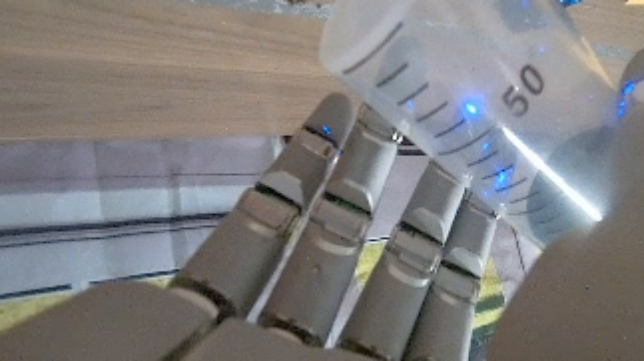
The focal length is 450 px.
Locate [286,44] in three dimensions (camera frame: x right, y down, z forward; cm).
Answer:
(-2.1, -9.0, 35.9)

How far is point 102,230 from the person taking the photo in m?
0.48

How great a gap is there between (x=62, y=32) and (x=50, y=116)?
137mm

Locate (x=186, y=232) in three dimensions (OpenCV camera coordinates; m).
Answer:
(-0.132, 0.053, 0.504)

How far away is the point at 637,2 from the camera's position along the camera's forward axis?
0.35 meters

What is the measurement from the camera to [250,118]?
500 mm

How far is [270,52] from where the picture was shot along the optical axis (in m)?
0.37

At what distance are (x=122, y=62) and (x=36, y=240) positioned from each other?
0.644 feet

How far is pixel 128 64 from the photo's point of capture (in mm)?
363

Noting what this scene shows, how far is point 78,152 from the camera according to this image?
496mm

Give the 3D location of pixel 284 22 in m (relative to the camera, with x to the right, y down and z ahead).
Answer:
(-0.020, -0.096, 0.329)

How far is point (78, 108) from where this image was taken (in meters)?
0.42

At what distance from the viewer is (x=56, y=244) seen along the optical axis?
465mm

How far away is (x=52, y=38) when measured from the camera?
0.32 metres
